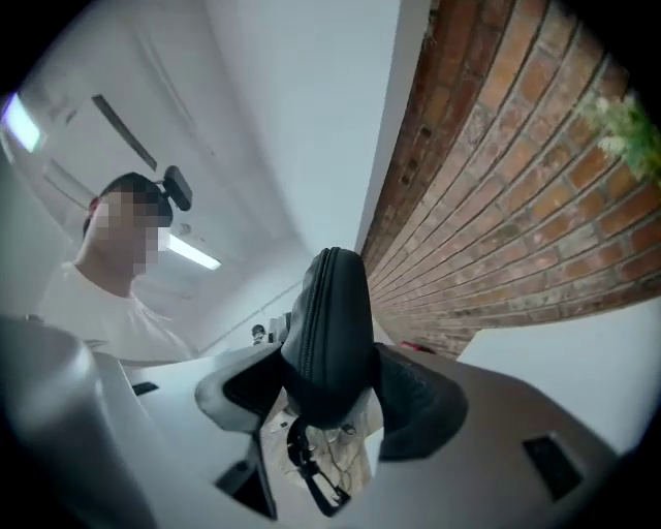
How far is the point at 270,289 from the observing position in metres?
2.971

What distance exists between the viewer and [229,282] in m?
3.099

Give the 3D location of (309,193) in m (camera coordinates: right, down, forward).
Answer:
(-0.141, -0.524, 1.032)

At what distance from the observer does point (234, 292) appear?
119.08 inches

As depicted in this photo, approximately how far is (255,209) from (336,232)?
183.5cm

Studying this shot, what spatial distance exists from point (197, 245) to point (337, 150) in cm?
240.5

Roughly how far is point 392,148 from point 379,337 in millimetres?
2692

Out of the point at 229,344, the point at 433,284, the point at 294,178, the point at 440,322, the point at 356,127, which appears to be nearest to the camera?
the point at 356,127

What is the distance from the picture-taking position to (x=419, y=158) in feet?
1.278

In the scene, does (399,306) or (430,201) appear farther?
(399,306)

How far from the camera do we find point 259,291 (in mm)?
2980

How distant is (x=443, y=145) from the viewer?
29.9 centimetres

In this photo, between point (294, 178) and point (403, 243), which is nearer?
point (403, 243)

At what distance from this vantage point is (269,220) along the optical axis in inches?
104.45

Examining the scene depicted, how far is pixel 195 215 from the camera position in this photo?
1657 mm

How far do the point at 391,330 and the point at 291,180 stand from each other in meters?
2.097

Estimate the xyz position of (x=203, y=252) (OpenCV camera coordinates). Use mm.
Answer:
(-1819, -227, 1910)
